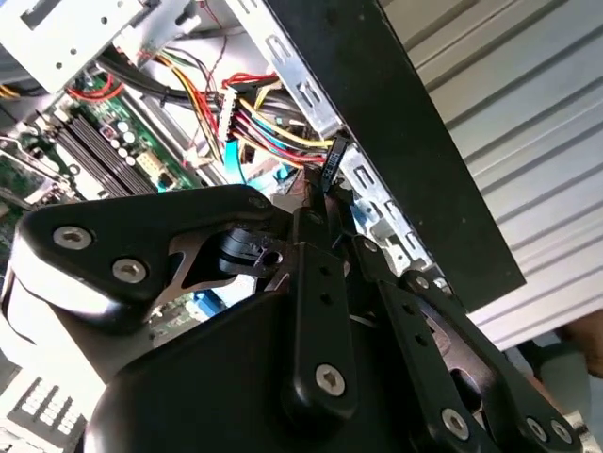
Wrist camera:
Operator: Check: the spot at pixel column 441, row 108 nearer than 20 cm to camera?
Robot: no
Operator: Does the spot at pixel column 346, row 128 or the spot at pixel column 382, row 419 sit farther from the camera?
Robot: spot at pixel column 346, row 128
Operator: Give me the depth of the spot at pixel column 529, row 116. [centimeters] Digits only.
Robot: 32.7
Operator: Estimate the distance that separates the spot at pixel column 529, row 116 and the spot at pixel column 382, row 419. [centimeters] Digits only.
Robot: 34.6
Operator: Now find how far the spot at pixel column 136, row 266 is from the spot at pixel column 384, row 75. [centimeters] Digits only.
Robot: 12.5
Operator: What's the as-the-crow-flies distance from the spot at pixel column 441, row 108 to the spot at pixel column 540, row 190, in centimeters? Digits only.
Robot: 13.4
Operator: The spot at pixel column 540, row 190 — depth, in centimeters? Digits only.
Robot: 35.9
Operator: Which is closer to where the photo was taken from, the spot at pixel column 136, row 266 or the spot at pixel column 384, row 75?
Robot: spot at pixel column 136, row 266
